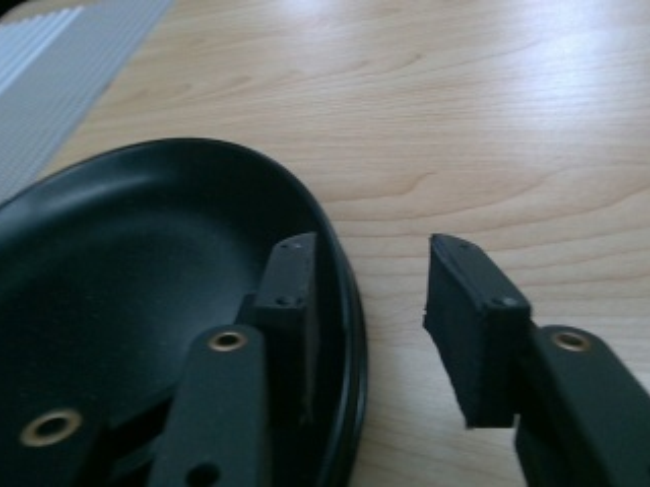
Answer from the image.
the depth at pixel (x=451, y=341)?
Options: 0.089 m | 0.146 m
0.089 m

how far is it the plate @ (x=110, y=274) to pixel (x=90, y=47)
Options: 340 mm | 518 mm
340 mm

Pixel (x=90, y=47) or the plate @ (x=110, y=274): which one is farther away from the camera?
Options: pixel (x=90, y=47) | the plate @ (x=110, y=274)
pixel (x=90, y=47)

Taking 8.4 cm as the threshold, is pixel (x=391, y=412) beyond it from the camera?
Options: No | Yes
Yes

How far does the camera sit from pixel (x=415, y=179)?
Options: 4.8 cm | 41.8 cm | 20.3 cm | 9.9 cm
20.3 cm

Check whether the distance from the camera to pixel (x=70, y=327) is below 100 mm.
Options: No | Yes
No

